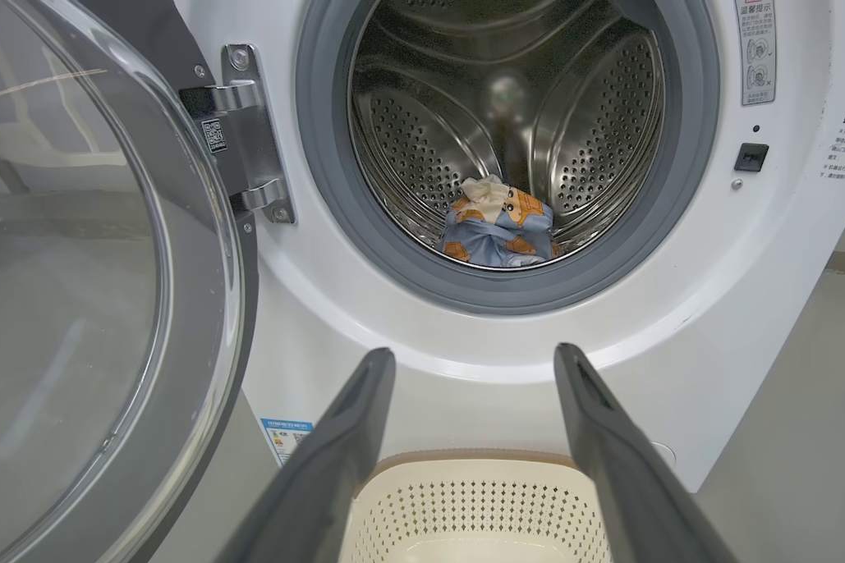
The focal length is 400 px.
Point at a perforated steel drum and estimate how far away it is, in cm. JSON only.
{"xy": [603, 106], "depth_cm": 54.9}
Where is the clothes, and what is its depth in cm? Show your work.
Pixel: (500, 226)
Edge pixels: (447, 212), (551, 234)
Span in the image = √((551 - 447)² + (234 - 212)²) = 106 px
Actual span ≈ 12.6 cm
Distance = focal length · actual span / span in the image = 400 · 12.6 / 106 = 47.5 cm
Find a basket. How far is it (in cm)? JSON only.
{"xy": [475, 500], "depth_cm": 47.0}
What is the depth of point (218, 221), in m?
0.190
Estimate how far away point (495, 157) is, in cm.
63.8
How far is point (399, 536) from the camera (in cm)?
47.0
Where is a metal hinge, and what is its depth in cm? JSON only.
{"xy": [245, 139], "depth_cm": 28.4}
